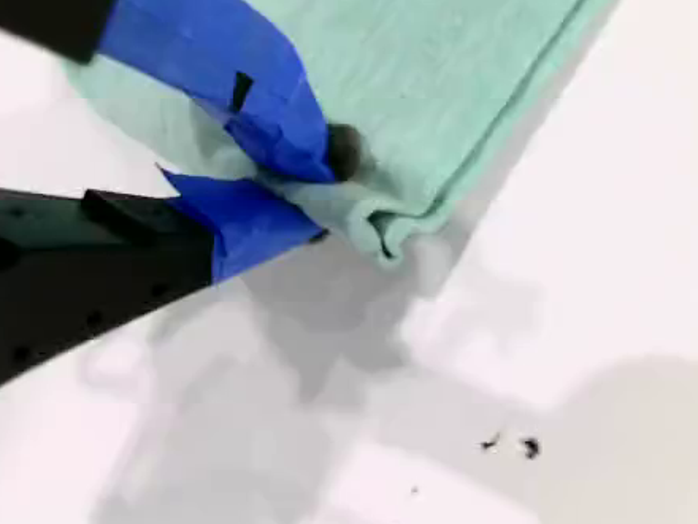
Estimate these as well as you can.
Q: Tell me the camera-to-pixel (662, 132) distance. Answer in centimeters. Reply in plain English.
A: The z-distance from the camera to pixel (662, 132) is 11.2 centimetres.
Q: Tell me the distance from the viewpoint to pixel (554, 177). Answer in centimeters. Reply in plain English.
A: From where the picture was taken, pixel (554, 177) is about 12.0 centimetres away.
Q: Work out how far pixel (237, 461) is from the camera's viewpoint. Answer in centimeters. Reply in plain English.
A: Along the camera's viewing axis, pixel (237, 461) is 15.8 centimetres out.
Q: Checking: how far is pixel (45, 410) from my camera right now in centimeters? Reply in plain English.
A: Pixel (45, 410) has a depth from the camera of 19.5 centimetres.
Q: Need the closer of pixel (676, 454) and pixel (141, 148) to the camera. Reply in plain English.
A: Comparing how far pixel (676, 454) and pixel (141, 148) are from the camera, the nearer is pixel (676, 454).
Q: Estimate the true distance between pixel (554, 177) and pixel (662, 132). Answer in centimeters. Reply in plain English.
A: Taking depth into account, pixel (554, 177) and pixel (662, 132) are 1.9 centimetres apart.
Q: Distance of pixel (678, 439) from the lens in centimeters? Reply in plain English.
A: In camera coordinates, pixel (678, 439) has a depth of 10.8 centimetres.
